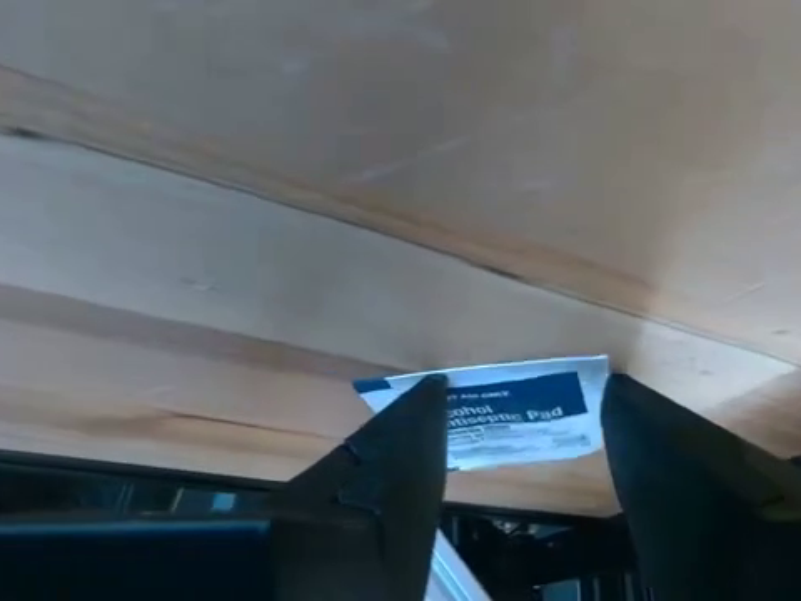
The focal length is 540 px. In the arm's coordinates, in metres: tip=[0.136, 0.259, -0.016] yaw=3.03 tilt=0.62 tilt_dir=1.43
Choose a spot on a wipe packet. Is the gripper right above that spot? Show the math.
Wipe packet: pixel (524, 403)
Spot straight below the gripper: (532, 363)
Error right in the image ≈ -0.001 m
Error up in the image ≈ -0.014 m
Image right, in the arm's axes = (cos(yaw), sin(yaw)) = (cos(3.03), sin(3.03)) = (-0.994, 0.111)
Image up, in the arm's axes = (-sin(yaw), cos(yaw)) = (-0.111, -0.994)
Move = error right × image right + error up × image up = -0.001 × (-0.994, 0.111) + (-0.014) × (-0.111, -0.994) = (0.003, 0.014) m
Goal = tip + move = (0.136, 0.259) + (0.003, 0.014) = (0.139, 0.273) m
Distance to move = √(0.003² + 0.014²) = 0.014 m
Lined up (within 0.02 m)? 0.014 < 0.02, so yes
